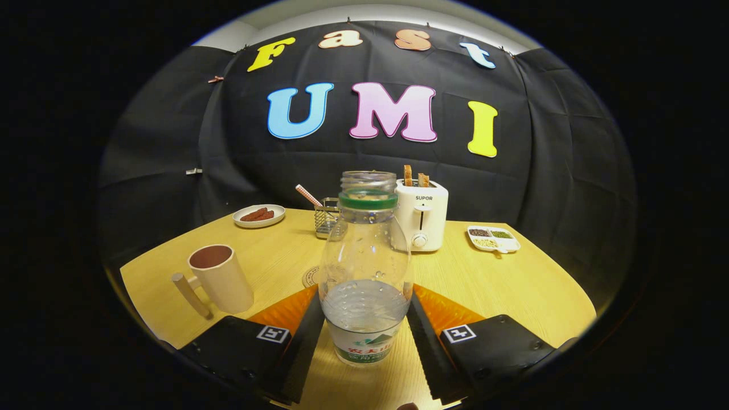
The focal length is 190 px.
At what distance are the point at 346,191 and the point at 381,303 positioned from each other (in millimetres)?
77

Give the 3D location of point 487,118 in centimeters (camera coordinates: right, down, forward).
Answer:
(51.5, -46.9, 59.1)

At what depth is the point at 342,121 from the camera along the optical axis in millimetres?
643

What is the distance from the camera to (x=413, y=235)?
0.397 meters

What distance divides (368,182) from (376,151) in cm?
62.7

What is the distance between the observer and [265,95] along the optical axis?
0.619 metres

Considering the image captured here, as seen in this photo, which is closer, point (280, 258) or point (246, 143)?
point (280, 258)

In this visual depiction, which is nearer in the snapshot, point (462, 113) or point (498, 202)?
point (462, 113)

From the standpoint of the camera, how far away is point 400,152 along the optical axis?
665mm

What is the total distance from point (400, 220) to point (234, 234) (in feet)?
1.566

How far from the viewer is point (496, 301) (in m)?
0.224

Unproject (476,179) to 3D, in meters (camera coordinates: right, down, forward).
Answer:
(0.449, -0.160, 0.674)

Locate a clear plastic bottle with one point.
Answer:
(364,267)

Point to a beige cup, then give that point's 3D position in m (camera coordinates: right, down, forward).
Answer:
(222, 279), at (-0.189, 0.099, 0.169)

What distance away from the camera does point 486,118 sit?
591mm

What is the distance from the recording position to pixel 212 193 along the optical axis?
2.489ft

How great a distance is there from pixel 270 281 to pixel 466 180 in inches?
29.73

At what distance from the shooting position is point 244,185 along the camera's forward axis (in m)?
0.777

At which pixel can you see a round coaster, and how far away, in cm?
[310, 277], 29.9 cm

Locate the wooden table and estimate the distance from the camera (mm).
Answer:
[512, 285], 257 mm

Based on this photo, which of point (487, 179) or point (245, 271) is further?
point (487, 179)

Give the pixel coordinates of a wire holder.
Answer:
(326, 216)

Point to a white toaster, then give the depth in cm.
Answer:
(422,222), 37.9 cm
